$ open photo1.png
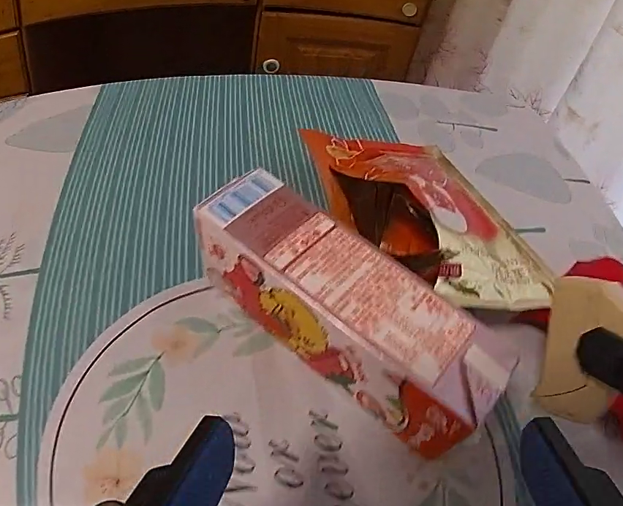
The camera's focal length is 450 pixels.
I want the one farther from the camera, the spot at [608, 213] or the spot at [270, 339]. the spot at [608, 213]
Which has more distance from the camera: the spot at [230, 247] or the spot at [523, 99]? the spot at [523, 99]
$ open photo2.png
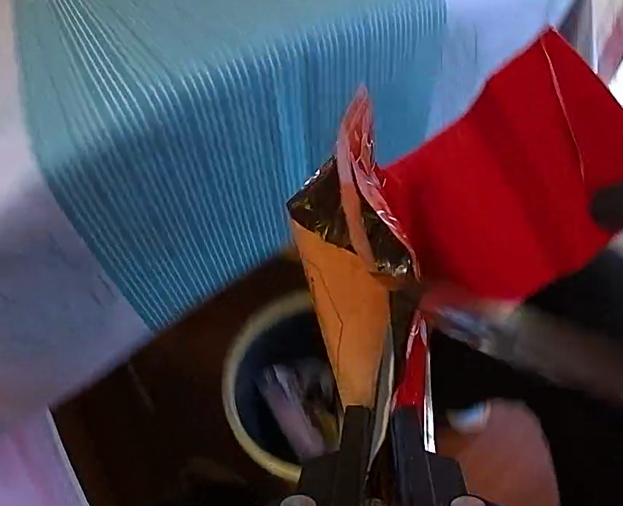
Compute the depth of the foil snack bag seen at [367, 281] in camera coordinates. 0.13 meters
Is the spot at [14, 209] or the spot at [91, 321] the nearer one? the spot at [14, 209]
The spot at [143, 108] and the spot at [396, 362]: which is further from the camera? the spot at [143, 108]
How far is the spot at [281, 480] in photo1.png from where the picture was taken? 0.16 meters
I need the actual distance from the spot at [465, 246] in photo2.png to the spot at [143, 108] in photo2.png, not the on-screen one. 0.16 meters
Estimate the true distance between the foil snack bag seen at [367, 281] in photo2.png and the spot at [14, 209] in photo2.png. 0.15 meters
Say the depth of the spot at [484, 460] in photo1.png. 0.17 meters
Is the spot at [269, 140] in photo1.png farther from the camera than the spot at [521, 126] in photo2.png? yes
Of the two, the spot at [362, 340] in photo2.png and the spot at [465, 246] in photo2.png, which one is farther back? the spot at [465, 246] in photo2.png
